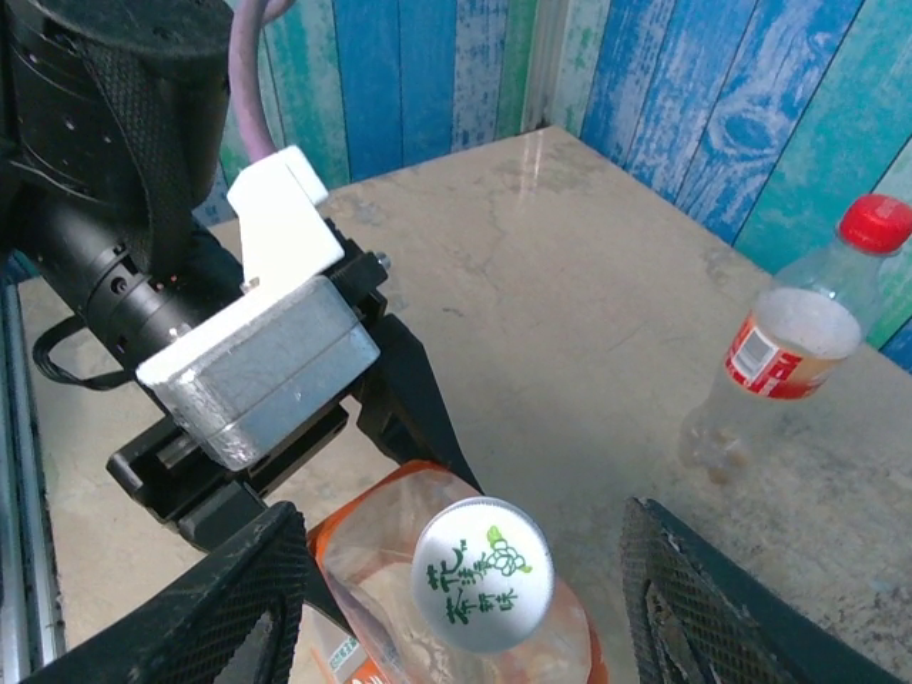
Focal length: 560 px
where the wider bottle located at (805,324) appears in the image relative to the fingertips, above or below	above
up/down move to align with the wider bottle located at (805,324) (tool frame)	2.6 in down
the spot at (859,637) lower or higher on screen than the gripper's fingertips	lower
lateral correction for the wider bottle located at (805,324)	right
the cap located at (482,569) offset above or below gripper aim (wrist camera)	0.7 in down
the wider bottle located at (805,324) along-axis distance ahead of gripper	8.6 in
